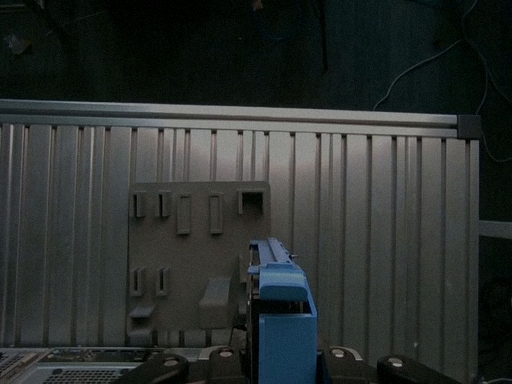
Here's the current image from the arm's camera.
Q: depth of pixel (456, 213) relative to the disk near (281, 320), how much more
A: 0.381 m
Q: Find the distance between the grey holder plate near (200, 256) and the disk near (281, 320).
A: 0.371 m
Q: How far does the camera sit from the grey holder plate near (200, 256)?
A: 0.463 m
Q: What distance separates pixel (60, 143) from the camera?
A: 0.464 m
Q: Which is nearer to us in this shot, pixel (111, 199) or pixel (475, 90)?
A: Pixel (111, 199)
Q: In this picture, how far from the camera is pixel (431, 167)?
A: 0.488 m
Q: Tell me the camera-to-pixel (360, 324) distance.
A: 0.477 m
